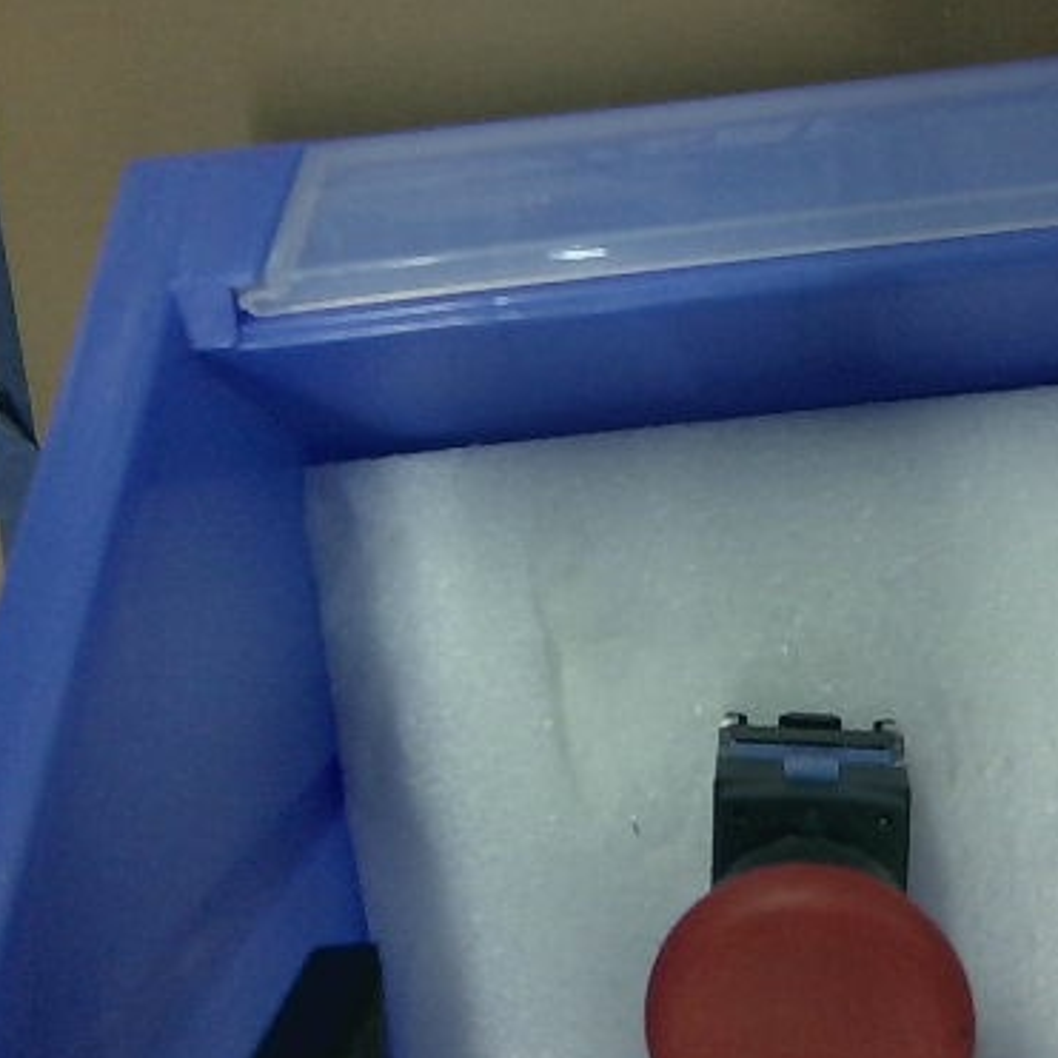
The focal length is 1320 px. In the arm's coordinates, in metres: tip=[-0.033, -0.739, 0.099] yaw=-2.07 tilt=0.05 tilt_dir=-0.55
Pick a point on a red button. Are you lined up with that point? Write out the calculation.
Red button: pixel (811, 1022)
Where the gripper would land: (777, 975)
Error right in the picture: about 0.003 m
Error up in the picture: about -0.002 m
Picture right, in the arm's axes = (cos(yaw), sin(yaw)) = (cos(-2.07), sin(-2.07)) = (-0.479, -0.878)
Picture up, in the arm's axes = (-sin(yaw), cos(yaw)) = (0.878, -0.479)
Move = error right * picture right + error up * picture up = 0.003 * (-0.479, -0.878) + (-0.002) * (0.878, -0.479) = (-0.003, -0.002) m
New position = tip + move = (-0.033, -0.739) + (-0.003, -0.002) = (-0.036, -0.741) m
Length of the move = sqrt((-0.003)^2 + (-0.002)^2) = 0.004 m
Lined up (within 0.02 m)? 0.004 < 0.02, so yes
